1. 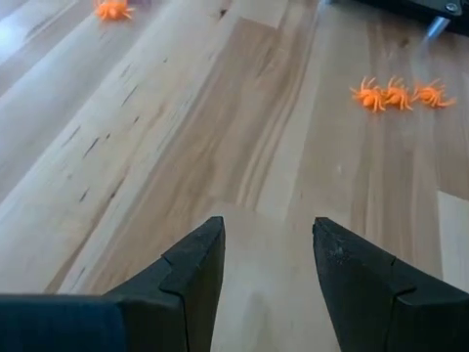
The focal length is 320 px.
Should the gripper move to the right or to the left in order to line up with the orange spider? Right.
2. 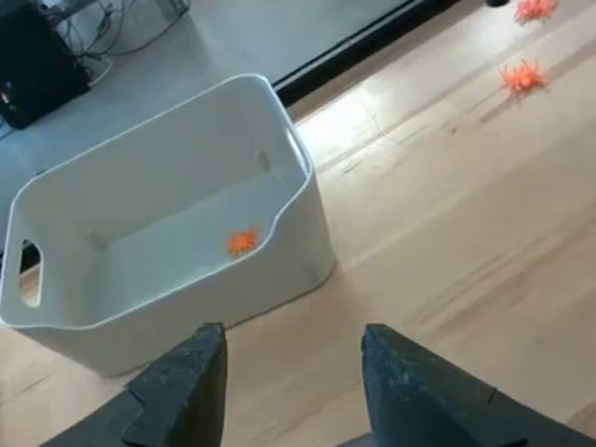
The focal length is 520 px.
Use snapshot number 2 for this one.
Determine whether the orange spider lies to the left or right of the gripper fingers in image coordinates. Right.
